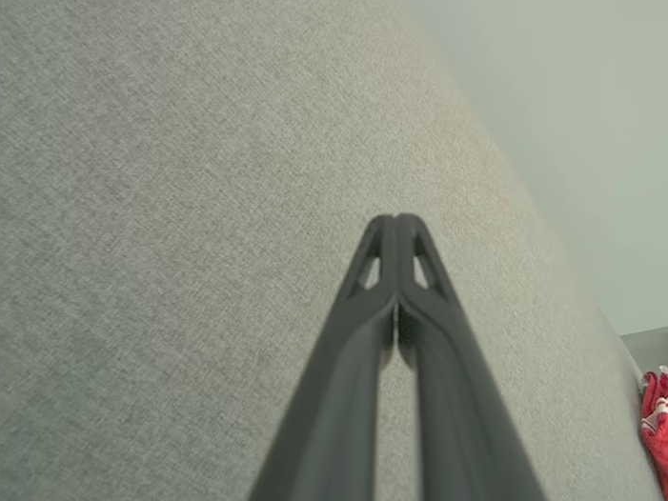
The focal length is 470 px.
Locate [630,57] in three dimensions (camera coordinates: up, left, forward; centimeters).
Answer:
(28.8, -44.4, 63.0)

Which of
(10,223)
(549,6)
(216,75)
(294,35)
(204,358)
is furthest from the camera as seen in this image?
(549,6)

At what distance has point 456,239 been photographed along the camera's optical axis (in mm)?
297

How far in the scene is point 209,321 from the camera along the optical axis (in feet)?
0.571

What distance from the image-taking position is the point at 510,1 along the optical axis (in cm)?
63.4

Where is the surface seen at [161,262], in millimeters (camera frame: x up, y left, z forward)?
(-4, 58, 166)

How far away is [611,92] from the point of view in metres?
0.673

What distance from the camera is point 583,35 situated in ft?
2.076

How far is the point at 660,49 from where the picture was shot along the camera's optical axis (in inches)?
24.00

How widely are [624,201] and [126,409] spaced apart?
2.856ft

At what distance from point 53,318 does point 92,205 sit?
3.6cm

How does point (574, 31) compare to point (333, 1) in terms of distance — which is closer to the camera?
point (333, 1)

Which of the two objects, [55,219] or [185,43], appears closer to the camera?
[55,219]

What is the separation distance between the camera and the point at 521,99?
726mm

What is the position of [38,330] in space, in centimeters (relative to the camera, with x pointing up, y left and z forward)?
(-2.3, 8.4, 14.2)

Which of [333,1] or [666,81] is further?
[666,81]

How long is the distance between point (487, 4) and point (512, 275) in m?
0.504

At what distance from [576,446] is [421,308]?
345 mm

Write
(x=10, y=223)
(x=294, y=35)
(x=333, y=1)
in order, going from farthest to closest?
(x=333, y=1), (x=294, y=35), (x=10, y=223)

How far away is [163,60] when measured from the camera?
0.594 feet

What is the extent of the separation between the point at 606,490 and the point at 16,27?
0.472 m

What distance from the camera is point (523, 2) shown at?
0.630m

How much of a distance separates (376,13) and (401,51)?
33 millimetres
